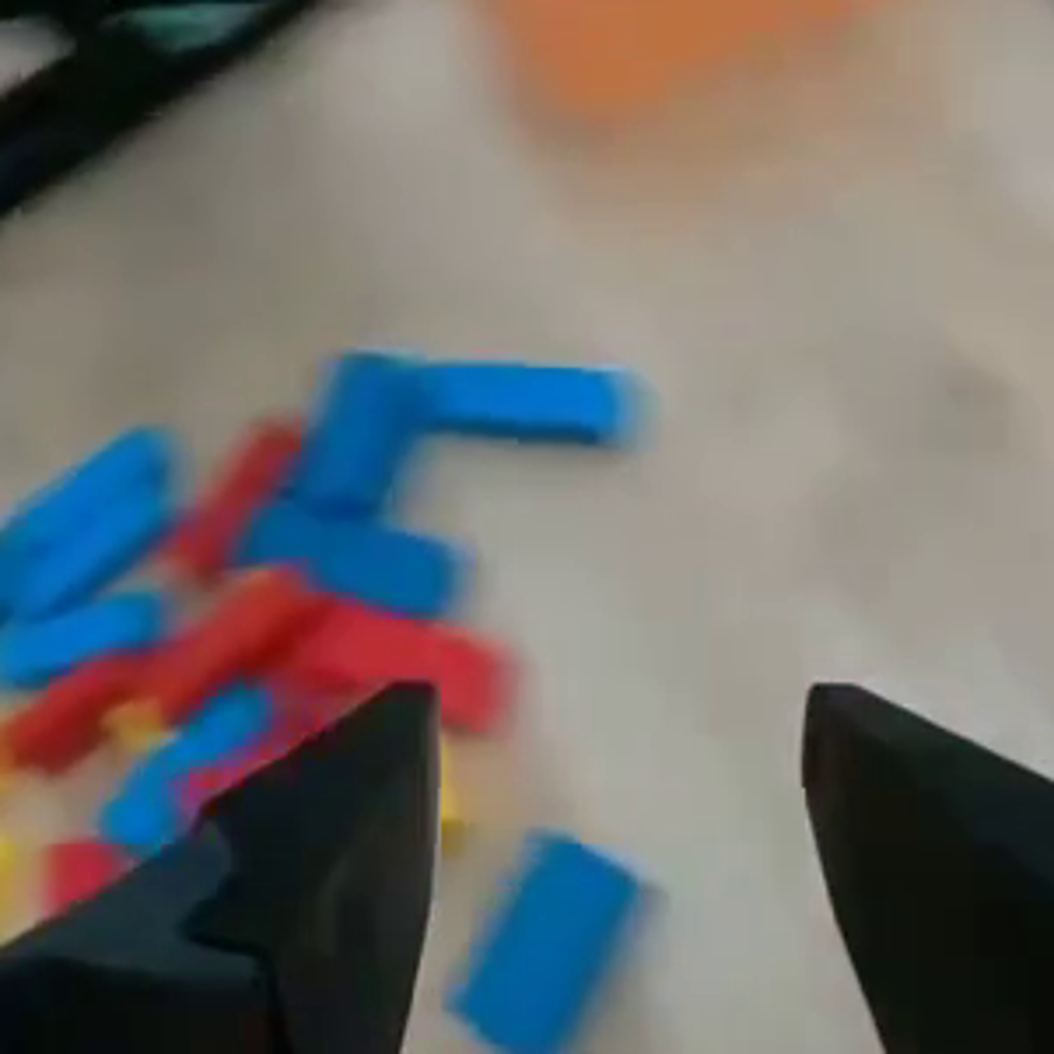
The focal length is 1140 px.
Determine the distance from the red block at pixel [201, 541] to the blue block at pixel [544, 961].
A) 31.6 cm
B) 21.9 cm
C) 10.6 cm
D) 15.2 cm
B
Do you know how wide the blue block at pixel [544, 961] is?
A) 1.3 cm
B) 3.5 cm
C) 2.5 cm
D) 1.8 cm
B
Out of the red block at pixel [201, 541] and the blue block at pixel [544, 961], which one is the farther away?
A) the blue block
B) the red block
B
